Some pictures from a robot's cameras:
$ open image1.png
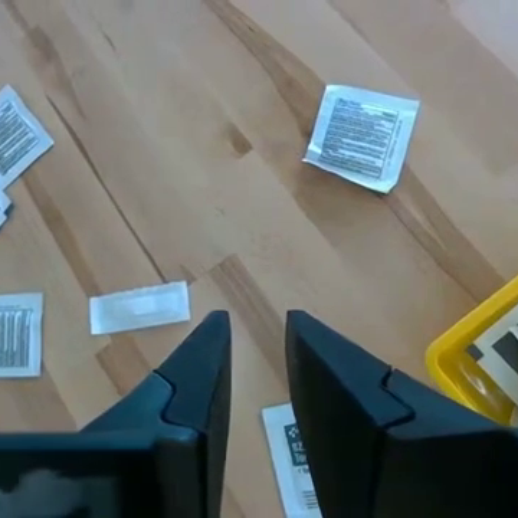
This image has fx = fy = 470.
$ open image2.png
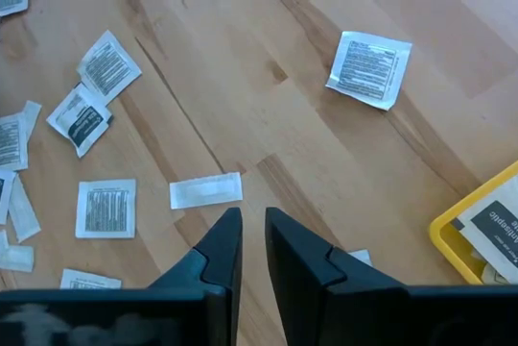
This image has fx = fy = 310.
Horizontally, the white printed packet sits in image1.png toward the left.
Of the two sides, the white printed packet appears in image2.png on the right.
